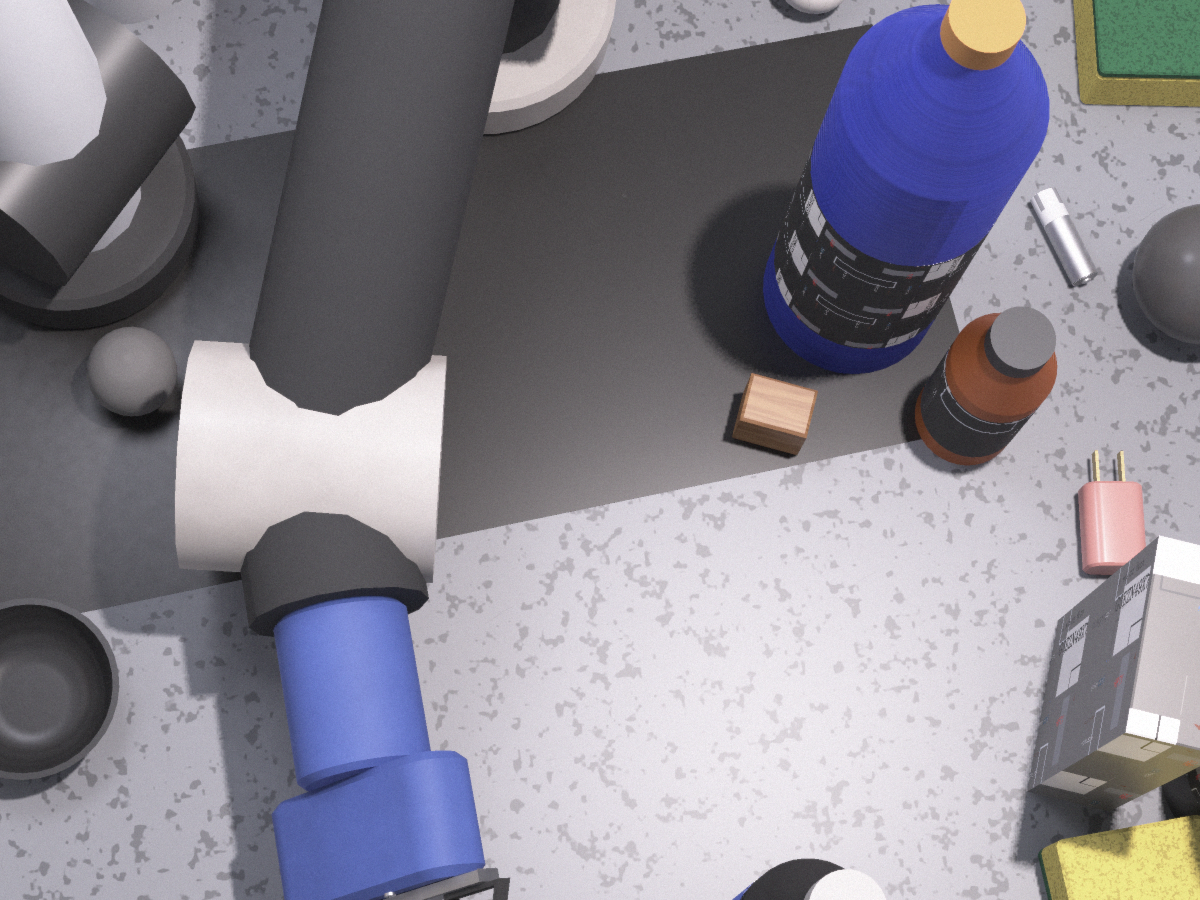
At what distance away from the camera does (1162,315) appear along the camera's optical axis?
120.8cm

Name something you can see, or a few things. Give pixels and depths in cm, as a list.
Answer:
- charger (1110, 521): 119.6 cm
- battery (1064, 236): 124.5 cm

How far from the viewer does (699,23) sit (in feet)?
4.192

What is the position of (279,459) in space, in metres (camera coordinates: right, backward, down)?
(-0.137, -1.053, 0.004)

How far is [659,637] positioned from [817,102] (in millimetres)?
294

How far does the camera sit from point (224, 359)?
1.074 meters

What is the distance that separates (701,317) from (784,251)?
7.8 cm

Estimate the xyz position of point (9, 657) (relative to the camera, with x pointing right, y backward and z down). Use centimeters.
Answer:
(-27.7, -115.6, 9.7)

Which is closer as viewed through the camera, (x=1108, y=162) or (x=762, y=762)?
(x=762, y=762)

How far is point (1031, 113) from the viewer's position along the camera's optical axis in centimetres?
100.0

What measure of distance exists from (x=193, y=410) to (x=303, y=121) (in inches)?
5.19

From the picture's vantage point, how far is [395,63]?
1.022m

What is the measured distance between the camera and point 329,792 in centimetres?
105.3

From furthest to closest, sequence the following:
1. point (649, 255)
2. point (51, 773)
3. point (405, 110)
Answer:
1. point (649, 255)
2. point (51, 773)
3. point (405, 110)

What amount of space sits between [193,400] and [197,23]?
28.3cm

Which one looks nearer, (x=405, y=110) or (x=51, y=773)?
(x=405, y=110)

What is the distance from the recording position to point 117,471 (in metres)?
1.190

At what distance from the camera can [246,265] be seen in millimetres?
1223
